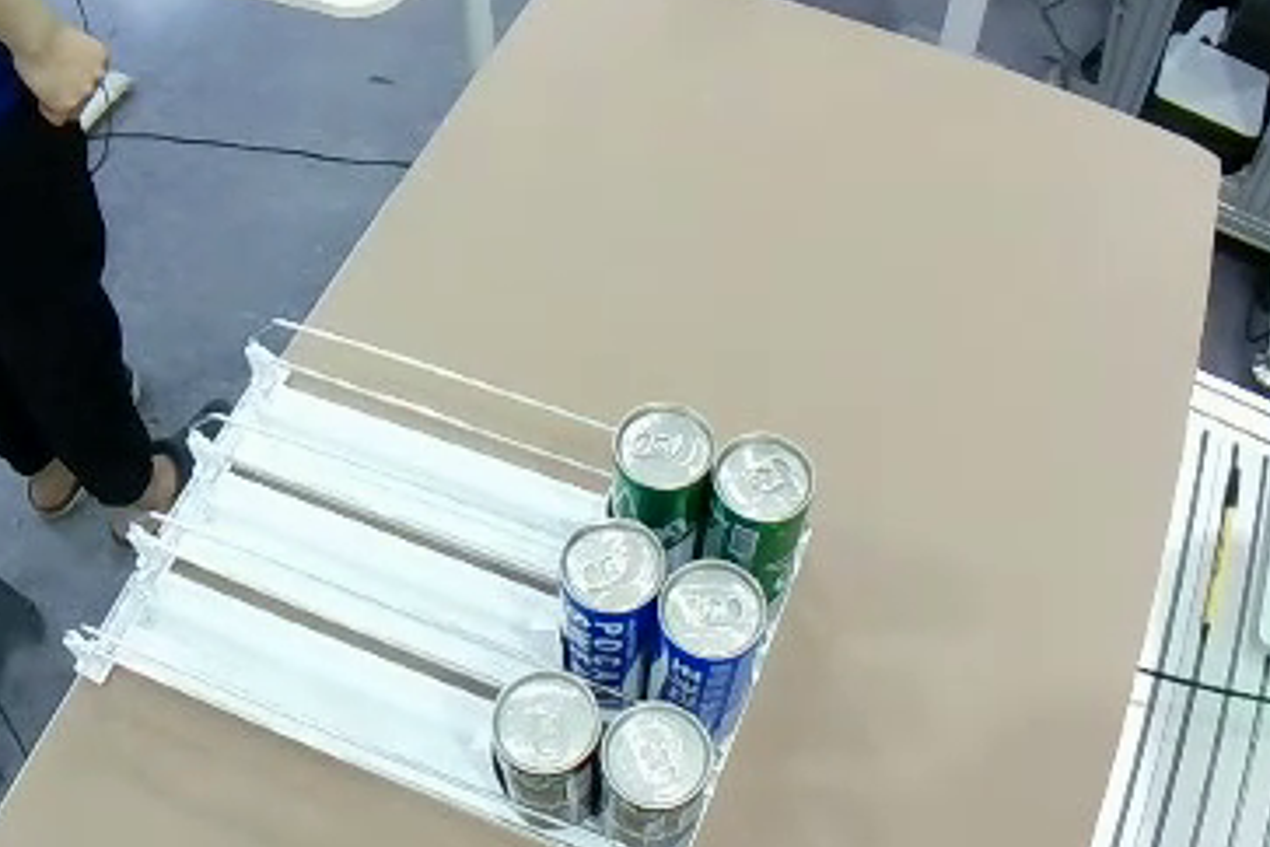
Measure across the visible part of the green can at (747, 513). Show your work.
Physical span ≈ 4.8 cm
Edge pixels: (712, 508), (805, 523)
Apparent span = √((805 − 712)² + (523 − 508)²) = 94 px
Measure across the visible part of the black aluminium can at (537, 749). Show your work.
Physical span ≈ 4.7 cm
Edge pixels: (495, 749), (596, 749)
Apparent span = 596 − 495 = 101 px
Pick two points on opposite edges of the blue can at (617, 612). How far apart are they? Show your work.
Physical span ≈ 4.3 cm
Edge pixels: (565, 612), (655, 612)
Apparent span = 655 − 565 = 90 px
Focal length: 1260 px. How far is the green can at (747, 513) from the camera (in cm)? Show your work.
Depth = focal length × physical span / apparent span = 1260 × 4.8 / 94 = 64.3 cm
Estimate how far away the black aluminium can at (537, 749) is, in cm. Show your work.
Depth = focal length × physical span / apparent span = 1260 × 4.7 / 101 = 58.6 cm
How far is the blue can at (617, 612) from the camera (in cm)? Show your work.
Depth = focal length × physical span / apparent span = 1260 × 4.3 / 90 = 60.2 cm
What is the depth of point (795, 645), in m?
0.727
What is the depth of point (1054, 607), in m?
0.726
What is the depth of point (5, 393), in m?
1.572
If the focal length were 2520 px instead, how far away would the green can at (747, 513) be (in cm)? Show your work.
Depth = focal length × physical span / apparent span = 2520 × 4.8 / 94 = 128.7 cm
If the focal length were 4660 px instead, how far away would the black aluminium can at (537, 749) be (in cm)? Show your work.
Depth = focal length × physical span / apparent span = 4660 × 4.7 / 101 = 216.9 cm
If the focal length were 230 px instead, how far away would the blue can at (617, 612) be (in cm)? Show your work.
Depth = focal length × physical span / apparent span = 230 × 4.3 / 90 = 11.0 cm
